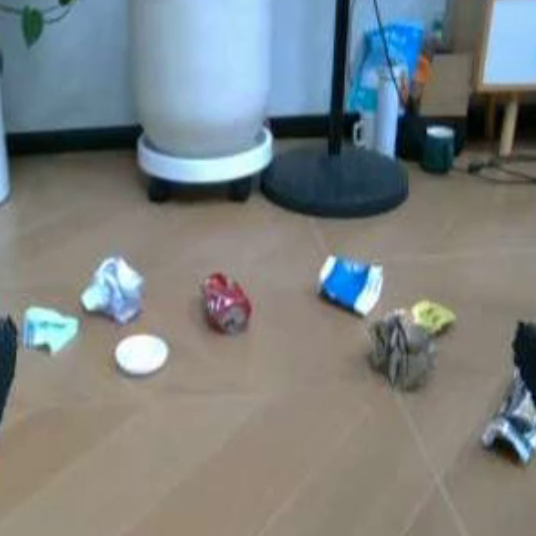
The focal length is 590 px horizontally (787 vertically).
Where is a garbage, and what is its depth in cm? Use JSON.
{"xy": [112, 294], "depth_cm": 114.3}
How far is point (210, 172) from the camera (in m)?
1.553
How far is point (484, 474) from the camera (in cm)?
82.3
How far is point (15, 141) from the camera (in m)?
2.019
